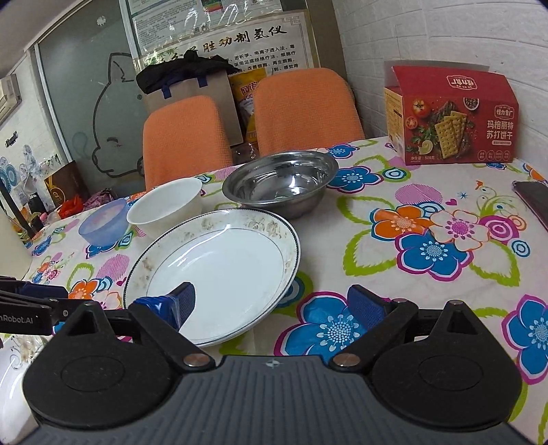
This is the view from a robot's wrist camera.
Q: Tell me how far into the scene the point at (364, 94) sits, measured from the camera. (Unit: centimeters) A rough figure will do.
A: 101 cm.
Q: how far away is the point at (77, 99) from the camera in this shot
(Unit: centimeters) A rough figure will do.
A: 113 cm.
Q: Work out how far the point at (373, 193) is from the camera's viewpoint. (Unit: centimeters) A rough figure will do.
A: 31 cm.
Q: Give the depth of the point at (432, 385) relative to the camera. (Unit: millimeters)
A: 40 mm.
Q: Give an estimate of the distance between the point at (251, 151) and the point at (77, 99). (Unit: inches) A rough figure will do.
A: 50 in.
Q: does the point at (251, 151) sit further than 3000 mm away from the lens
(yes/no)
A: No.
